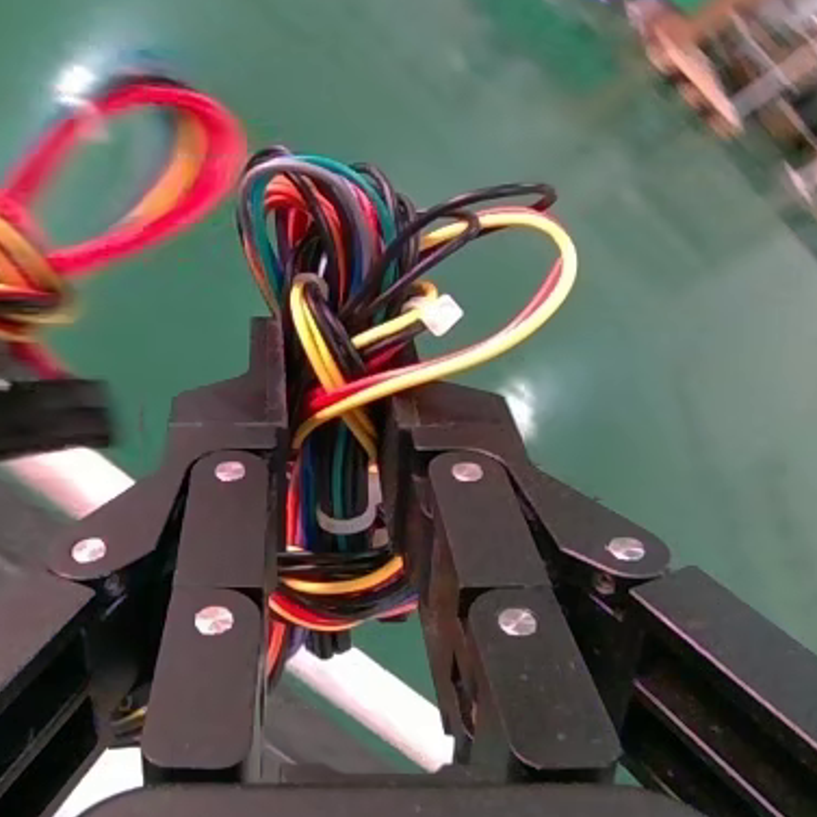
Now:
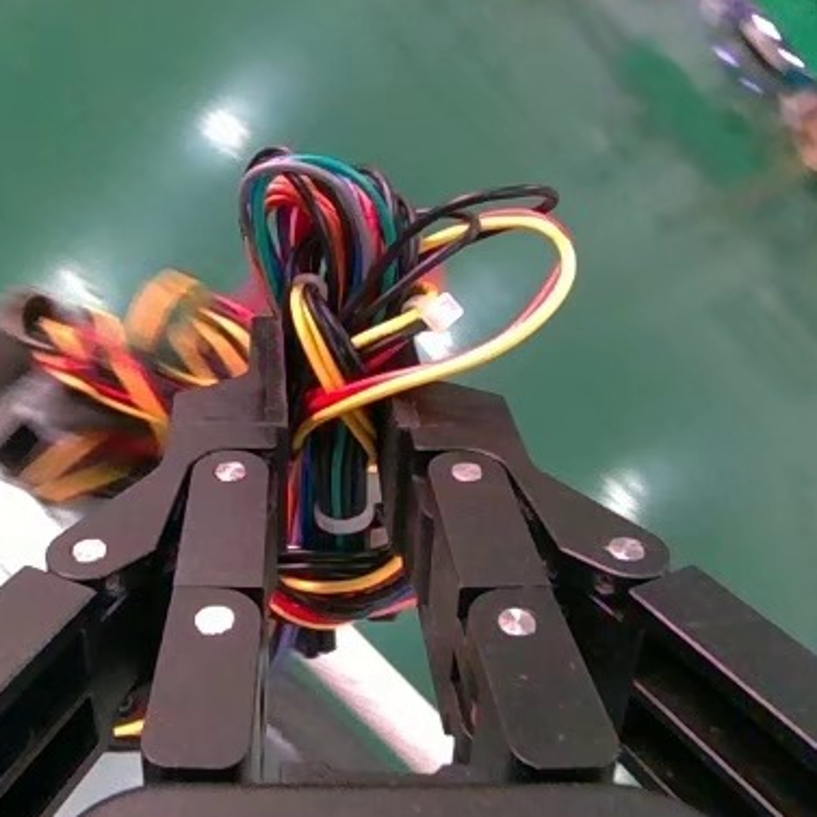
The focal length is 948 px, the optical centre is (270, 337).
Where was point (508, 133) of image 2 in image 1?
[366, 61]
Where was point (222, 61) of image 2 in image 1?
[65, 14]
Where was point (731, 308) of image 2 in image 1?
[598, 212]
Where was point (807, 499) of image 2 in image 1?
[684, 385]
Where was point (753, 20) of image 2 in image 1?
out of view
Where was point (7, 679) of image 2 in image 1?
on the gripper
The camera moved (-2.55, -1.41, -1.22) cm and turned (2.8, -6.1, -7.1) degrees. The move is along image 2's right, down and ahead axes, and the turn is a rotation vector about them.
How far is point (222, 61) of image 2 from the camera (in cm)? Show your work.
In image 1: (65, 14)
Lens distortion: small
Corrected for the turn = (65, 14) rotated by (-2.8, 6.1, 7.1) degrees = (208, 53)
Shift in x = 208 − 222 = -14 px
Pixels from centre = 208 − 270 = -62 px
Depth = (focal length × move right − pixels from centre × move ahead) / shift = (948 × (-2.55) − (-62) × (-1.22)) / (-14) = (-2417.4 − 75.64) / (-14) = -2493.04 / (-14) = 178.1 cm
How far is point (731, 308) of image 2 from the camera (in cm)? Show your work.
In image 1: (598, 212)
Lens distortion: small
Corrected for the turn = (598, 212) rotated by (-2.8, 6.1, 7.1) degrees = (725, 304)
Shift in x = 725 − 731 = -6 px, too small to triangulate
Depth ≈ 252.6 cm
